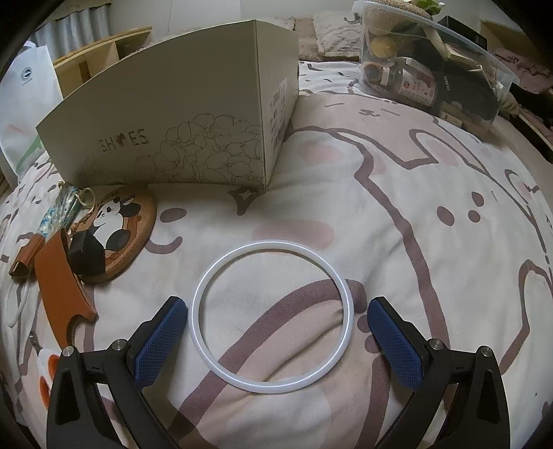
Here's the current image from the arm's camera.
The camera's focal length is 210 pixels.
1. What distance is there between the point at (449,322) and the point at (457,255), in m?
0.053 m
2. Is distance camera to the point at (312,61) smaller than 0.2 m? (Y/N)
N
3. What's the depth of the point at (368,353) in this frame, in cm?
8.5 cm
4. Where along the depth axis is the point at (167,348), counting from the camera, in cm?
7.7 cm
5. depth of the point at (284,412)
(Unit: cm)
7.0 cm
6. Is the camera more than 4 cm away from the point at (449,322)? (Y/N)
Y
